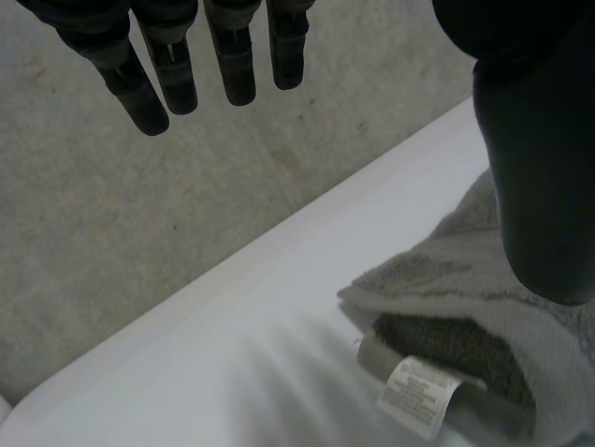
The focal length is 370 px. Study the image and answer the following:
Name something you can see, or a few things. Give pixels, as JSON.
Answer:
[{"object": "white label", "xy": [416, 393]}]

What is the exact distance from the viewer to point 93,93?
1.897ft

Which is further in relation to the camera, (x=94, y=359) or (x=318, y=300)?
(x=94, y=359)

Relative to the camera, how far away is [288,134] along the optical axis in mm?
704

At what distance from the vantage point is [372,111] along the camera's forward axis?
76.7 centimetres

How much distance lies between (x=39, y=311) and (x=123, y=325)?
127 mm

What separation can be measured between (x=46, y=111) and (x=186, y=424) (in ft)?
1.699

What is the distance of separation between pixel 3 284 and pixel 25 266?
0.130 ft

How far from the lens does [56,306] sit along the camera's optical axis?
0.587 metres

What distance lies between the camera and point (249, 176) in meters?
0.683

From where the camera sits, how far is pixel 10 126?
0.544m

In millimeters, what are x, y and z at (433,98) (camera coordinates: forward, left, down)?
(822, -305, -279)

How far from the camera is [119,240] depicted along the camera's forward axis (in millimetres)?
612

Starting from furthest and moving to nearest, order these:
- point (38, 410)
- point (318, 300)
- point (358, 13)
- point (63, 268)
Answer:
point (358, 13) > point (63, 268) > point (38, 410) > point (318, 300)

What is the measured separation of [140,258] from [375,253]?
1.387 ft

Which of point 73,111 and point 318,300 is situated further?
point 73,111

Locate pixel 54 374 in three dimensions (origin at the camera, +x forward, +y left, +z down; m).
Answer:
(0.591, 0.395, 0.246)

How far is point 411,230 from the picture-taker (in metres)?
0.400
